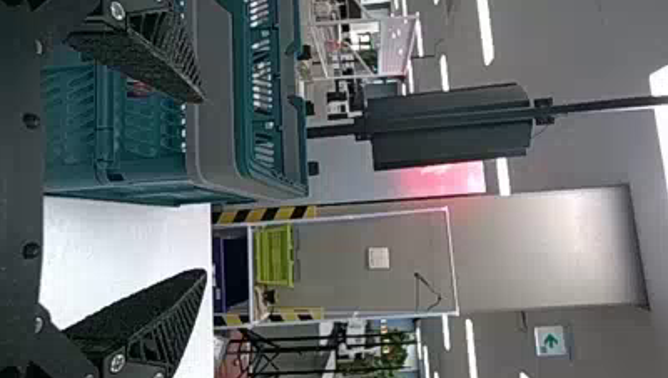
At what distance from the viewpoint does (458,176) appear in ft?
7.75

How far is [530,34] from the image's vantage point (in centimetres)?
339.2

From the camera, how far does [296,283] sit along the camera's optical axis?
2.34m

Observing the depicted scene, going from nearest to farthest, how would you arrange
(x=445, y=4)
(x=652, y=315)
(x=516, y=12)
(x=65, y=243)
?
(x=65, y=243), (x=652, y=315), (x=516, y=12), (x=445, y=4)

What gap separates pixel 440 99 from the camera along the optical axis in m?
1.63

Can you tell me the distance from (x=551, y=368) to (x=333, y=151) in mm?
2557

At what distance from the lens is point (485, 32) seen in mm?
4422

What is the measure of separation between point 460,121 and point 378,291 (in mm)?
1206

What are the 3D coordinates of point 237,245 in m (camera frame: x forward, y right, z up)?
(2.194, -0.573, -0.335)

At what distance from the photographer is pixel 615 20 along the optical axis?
2.28 metres

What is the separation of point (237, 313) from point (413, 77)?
653.0 cm

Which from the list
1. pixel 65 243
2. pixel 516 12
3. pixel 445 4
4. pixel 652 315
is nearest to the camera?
pixel 65 243

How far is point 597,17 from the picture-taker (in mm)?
2452

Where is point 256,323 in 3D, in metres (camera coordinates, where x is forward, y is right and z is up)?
(1.997, -0.422, -0.734)

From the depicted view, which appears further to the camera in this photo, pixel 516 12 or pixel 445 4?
pixel 445 4

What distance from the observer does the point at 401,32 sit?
190.4 cm

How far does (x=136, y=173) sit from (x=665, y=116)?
2326 millimetres

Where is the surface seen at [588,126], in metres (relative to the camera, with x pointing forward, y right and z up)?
(2.545, 1.850, 0.455)

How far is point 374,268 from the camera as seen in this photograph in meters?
2.28

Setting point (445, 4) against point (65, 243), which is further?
point (445, 4)

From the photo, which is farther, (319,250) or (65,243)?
(319,250)

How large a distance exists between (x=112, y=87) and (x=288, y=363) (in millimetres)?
3764

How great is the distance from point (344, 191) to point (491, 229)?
3.144 ft
